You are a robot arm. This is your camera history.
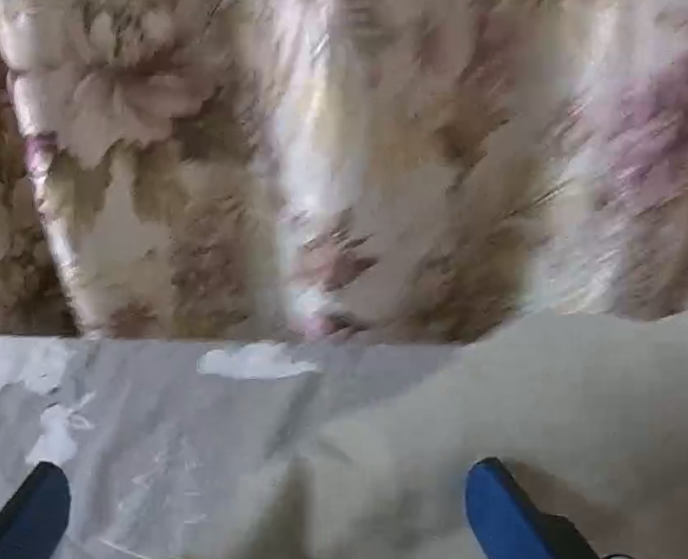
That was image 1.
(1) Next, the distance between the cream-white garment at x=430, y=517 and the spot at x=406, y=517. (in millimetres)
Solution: Looks like 6 millimeters.
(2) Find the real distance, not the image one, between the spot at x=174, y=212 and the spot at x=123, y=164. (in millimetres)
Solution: 70 millimeters
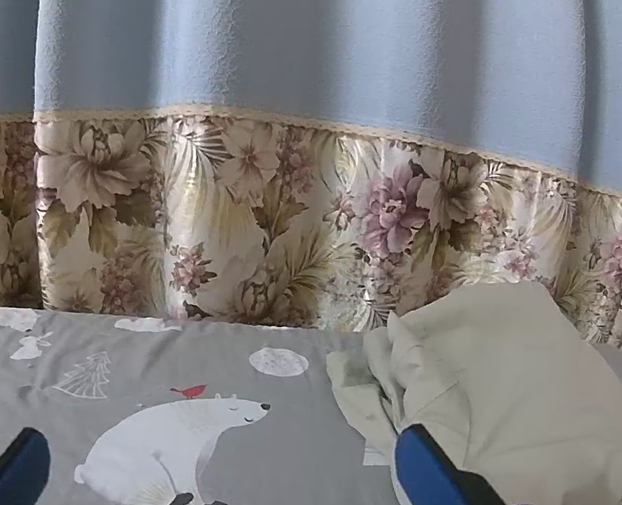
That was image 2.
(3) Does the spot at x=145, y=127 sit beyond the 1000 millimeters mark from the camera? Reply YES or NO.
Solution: NO
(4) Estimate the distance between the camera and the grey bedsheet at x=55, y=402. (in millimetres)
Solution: Its depth is about 292 millimeters.
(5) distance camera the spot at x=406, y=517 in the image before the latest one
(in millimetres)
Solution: I'd say 114 millimeters.
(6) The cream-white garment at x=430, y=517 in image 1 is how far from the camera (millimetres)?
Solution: Roughly 114 millimeters from the viewpoint.
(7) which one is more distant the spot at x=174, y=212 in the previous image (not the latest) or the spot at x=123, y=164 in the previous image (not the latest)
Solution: The spot at x=174, y=212 in the previous image (not the latest) is more distant.
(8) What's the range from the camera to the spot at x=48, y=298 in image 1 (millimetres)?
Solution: Roughly 420 millimeters from the viewpoint.
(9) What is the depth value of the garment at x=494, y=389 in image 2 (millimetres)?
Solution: I'd estimate 286 millimeters.
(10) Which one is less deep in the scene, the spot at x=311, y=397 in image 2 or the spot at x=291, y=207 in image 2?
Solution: That would be the spot at x=311, y=397 in image 2.
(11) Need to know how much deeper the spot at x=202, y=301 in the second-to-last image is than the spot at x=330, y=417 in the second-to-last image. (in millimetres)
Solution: The gap is 159 millimeters.
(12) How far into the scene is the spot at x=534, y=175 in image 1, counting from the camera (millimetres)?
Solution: The depth is 401 millimeters.
